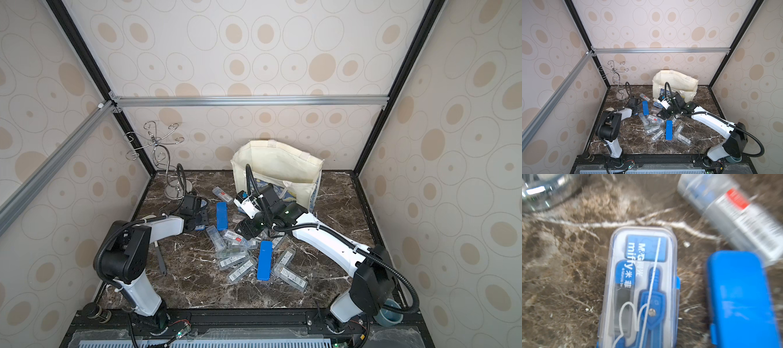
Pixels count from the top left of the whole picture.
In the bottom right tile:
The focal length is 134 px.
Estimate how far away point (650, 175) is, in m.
0.16
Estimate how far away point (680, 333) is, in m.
0.12
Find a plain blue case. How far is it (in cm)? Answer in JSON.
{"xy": [743, 323], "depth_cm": 11.2}
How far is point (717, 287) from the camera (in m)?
0.12
